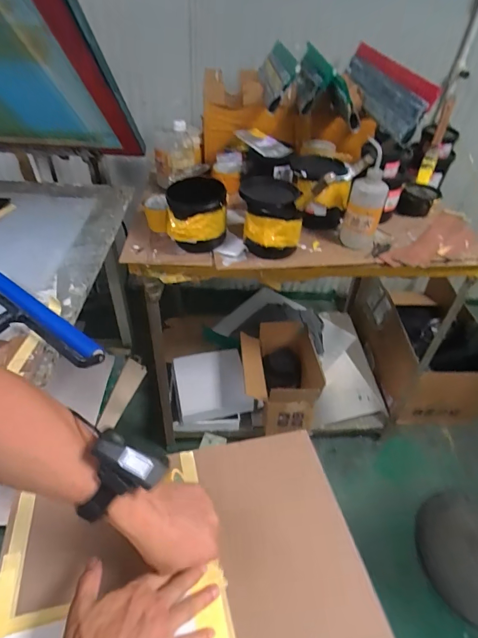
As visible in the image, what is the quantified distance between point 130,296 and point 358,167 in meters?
0.925

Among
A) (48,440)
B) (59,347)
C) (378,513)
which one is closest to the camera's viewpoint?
(48,440)

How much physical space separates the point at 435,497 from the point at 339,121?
1226mm

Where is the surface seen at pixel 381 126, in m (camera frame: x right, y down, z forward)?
(0.368, -0.496, 0.979)

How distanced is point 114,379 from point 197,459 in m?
0.973

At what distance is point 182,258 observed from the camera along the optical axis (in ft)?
2.653

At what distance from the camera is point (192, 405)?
1.412 m

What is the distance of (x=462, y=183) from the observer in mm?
1667

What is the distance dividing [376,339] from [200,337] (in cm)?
76.2

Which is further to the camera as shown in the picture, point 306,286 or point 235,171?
point 306,286

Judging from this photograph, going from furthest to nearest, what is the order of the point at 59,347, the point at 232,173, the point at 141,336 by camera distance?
the point at 141,336 > the point at 232,173 > the point at 59,347

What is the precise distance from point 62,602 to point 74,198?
818mm

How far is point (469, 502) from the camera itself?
122.6cm

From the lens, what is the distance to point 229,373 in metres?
1.424

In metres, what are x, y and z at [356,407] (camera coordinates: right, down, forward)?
(0.428, 0.321, 1.380)

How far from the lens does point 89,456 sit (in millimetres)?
354

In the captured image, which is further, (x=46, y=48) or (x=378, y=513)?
(x=378, y=513)

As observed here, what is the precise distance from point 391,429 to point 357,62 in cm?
129.3

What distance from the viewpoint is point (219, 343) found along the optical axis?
4.965 feet

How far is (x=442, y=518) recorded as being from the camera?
1223 millimetres

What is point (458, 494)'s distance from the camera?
4.087 feet

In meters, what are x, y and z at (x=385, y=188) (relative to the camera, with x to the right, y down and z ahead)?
(0.312, -0.278, 0.809)

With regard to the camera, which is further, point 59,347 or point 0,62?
point 0,62
